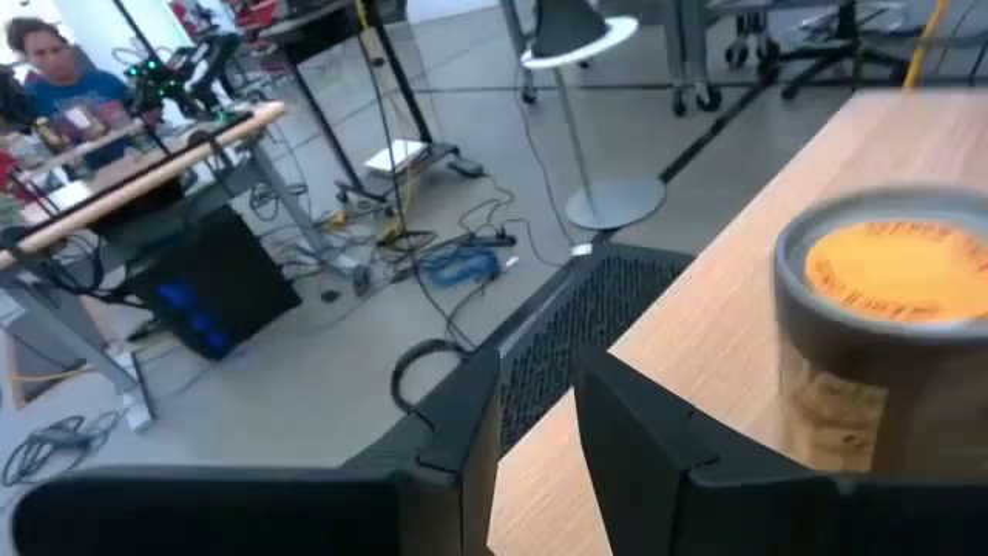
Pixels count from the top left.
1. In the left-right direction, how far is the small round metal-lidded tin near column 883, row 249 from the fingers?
70 millimeters right or so.
